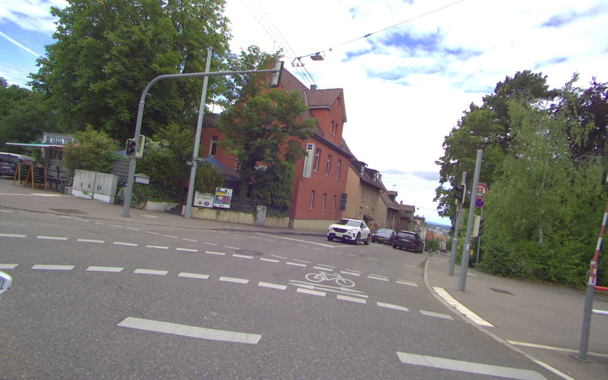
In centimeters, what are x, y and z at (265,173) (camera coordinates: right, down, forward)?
(-262, -159, 2050)

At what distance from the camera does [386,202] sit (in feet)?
171

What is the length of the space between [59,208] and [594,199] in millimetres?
20776

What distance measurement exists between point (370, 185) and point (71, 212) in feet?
112

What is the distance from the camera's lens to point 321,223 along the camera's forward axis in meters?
28.2

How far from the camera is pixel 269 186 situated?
2027cm

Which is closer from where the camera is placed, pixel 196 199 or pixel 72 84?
pixel 196 199

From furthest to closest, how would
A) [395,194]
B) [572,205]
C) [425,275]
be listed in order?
[395,194]
[572,205]
[425,275]

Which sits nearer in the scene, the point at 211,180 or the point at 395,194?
the point at 211,180

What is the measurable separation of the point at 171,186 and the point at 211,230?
16.3 ft

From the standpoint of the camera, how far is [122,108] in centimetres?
2000

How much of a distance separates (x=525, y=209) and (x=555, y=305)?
498 cm

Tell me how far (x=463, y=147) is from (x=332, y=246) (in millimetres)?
23726

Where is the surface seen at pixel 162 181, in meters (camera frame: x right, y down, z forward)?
(-7.58, -0.86, 16.57)

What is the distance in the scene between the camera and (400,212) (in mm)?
63557

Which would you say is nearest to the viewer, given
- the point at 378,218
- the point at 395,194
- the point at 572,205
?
the point at 572,205

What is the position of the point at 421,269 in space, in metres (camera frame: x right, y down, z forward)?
(4.19, 2.45, 11.23)

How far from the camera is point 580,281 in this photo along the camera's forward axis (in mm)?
10567

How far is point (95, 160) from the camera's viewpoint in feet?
54.8

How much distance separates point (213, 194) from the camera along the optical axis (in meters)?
16.8

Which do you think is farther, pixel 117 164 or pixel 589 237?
pixel 117 164

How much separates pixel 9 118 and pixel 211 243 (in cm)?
3830

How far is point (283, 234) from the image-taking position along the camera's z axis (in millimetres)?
18937
